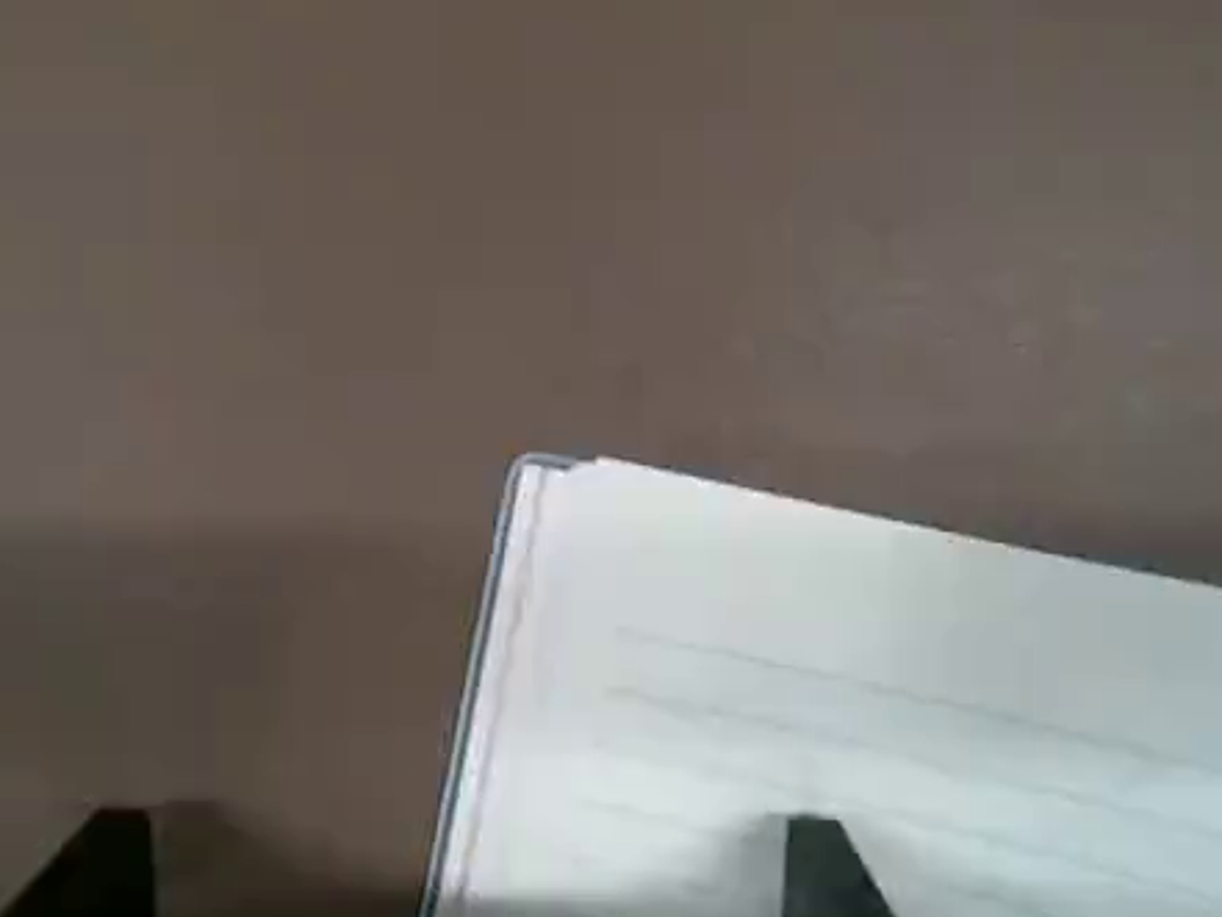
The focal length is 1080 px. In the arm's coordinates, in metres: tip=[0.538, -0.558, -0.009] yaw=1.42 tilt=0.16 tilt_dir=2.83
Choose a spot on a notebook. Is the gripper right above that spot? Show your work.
Notebook: at (1120, 782)
Going straight down, the gripper lands at: (474, 829)
Error right in the picture ≈ 0.087 m
Error up in the picture ≈ 0.009 m
Picture right, in the arm's axes = (cos(yaw), sin(yaw)) = (cos(1.42), sin(1.42)) = (0.150, 0.989)
Picture up, in the arm's axes = (-sin(yaw), cos(yaw)) = (-0.989, 0.150)
Move = error right · picture right + error up · picture up = 0.087 · (0.150, 0.989) + 0.009 · (-0.989, 0.150) = (0.004, 0.087) m
Target = tip + move = (0.538, -0.558) + (0.004, 0.087) = (0.542, -0.471) m
Distance to move = √(0.004² + 0.087²) = 0.087 m
Lined up (within 0.02 m)? 0.087 ≥ 0.02, so no
